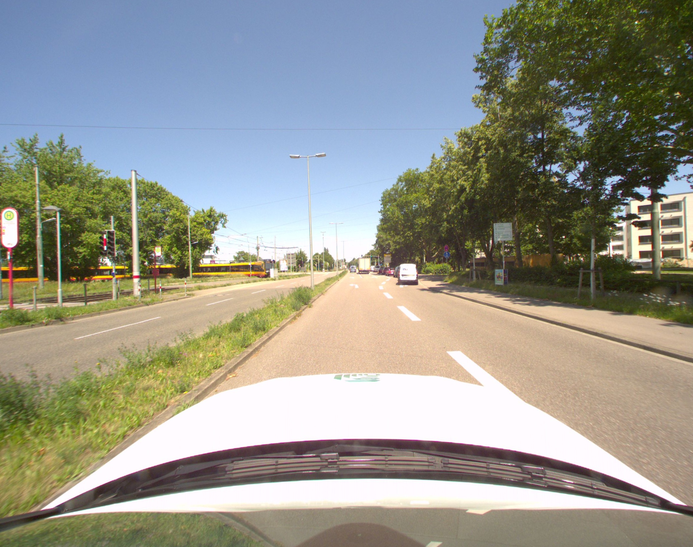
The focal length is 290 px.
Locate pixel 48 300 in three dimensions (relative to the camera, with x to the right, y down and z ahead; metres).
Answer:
(-19.17, 1.70, 18.92)

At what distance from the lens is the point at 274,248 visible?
7479 centimetres

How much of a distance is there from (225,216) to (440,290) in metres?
49.3

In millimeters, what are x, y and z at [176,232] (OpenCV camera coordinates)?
(-27468, -6705, 46845)

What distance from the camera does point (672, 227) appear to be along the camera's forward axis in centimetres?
5023

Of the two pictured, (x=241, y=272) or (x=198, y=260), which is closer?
(x=198, y=260)

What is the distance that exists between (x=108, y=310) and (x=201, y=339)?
9900mm

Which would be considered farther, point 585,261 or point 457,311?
point 585,261

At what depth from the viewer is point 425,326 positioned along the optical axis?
7.32 meters

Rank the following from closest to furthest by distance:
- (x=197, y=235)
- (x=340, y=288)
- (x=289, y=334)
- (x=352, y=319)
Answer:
(x=289, y=334) → (x=352, y=319) → (x=340, y=288) → (x=197, y=235)

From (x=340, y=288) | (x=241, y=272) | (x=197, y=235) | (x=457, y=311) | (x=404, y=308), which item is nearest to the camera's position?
(x=457, y=311)

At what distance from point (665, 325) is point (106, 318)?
17.0m

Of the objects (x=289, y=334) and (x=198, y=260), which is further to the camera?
(x=198, y=260)

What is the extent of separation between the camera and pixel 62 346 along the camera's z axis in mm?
6679

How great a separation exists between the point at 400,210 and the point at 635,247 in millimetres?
45900

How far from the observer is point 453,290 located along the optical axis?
16978 mm

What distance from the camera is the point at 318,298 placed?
1438 centimetres

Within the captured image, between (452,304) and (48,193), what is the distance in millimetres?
49834

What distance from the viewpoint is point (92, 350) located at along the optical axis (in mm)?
6095

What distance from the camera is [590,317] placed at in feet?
24.5

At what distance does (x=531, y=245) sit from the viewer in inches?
2173

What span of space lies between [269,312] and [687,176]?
771 inches

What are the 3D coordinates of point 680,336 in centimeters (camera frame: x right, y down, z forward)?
(652, 121, 544)
